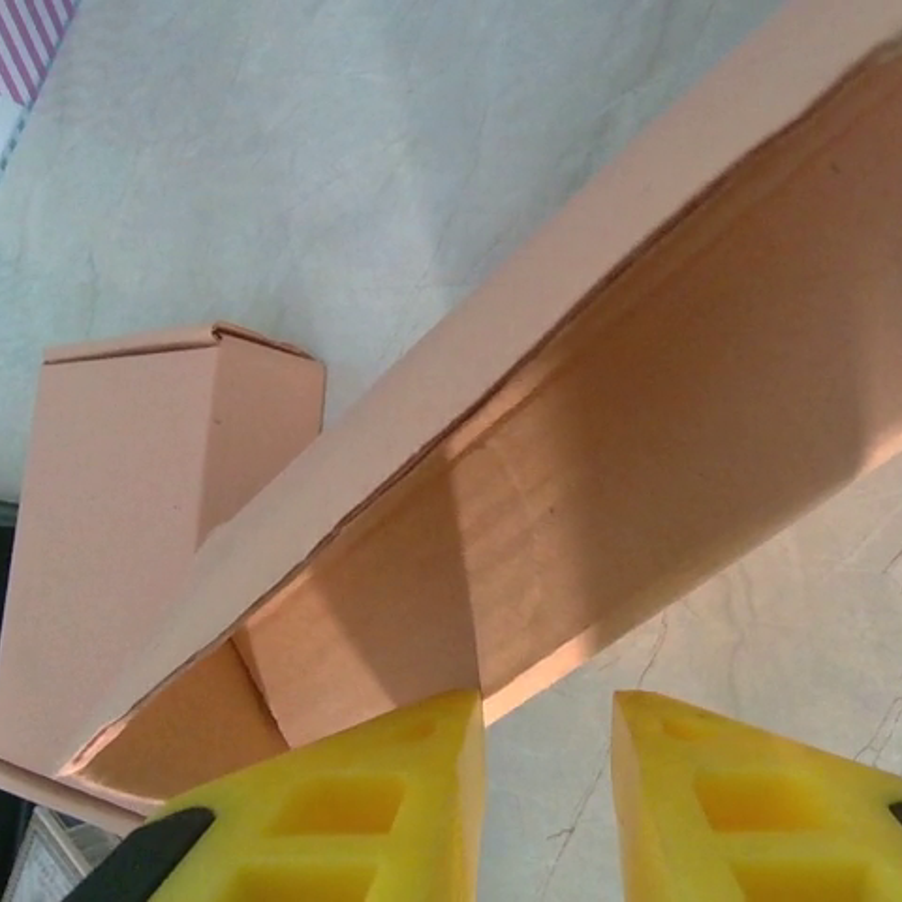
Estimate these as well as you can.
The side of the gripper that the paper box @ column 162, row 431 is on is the left.
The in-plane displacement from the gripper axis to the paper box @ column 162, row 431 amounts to 11.9 centimeters to the left and 2.2 centimeters down.
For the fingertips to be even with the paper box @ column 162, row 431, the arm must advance 14.2 centimeters.
